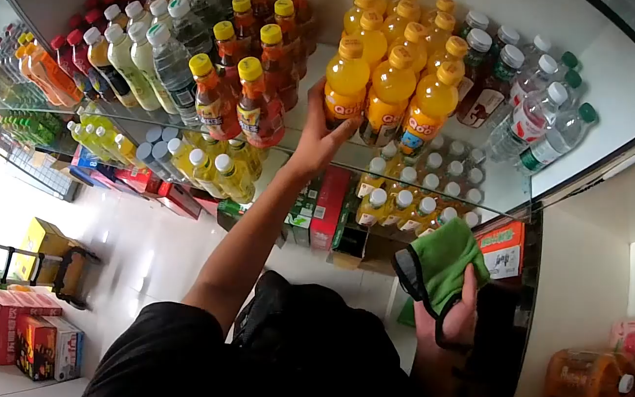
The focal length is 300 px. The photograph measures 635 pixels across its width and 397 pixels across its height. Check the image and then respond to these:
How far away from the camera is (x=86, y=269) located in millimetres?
1593

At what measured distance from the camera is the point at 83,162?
1.132 m

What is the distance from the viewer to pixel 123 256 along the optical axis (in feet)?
5.510

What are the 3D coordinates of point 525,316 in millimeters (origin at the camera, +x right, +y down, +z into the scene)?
(402, 221, 443)

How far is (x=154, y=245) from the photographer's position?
5.350 feet

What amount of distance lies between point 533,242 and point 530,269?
2.36 inches

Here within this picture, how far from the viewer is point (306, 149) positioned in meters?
0.446

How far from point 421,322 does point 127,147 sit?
0.983 m

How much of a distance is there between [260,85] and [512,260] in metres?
0.627

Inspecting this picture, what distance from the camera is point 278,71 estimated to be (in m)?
0.455

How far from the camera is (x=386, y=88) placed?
0.378m

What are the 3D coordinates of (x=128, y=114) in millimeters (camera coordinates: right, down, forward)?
(-467, -216, 616)

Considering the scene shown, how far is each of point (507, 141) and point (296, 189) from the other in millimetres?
386

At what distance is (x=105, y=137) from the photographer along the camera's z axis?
817 mm

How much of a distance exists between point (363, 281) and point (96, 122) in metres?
1.496

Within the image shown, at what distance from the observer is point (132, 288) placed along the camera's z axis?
152.3cm

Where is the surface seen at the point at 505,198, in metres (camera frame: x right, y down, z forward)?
(0.451, -0.007, 0.621)

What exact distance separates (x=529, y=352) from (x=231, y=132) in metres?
0.679
